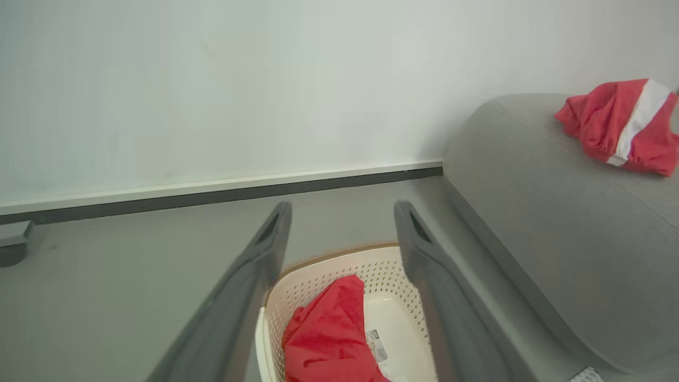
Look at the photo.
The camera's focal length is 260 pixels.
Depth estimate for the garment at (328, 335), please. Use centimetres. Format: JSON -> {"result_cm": 39.4}
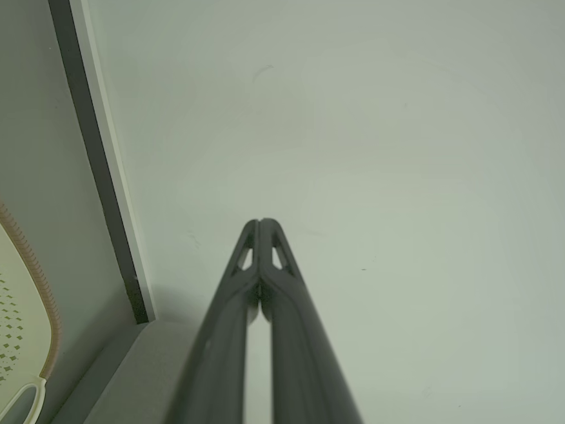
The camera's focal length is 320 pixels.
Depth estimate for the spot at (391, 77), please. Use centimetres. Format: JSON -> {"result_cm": 34.4}
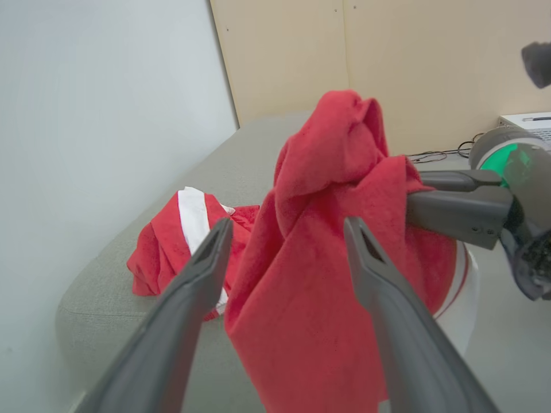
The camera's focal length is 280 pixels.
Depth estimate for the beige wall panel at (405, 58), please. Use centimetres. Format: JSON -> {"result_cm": 119.7}
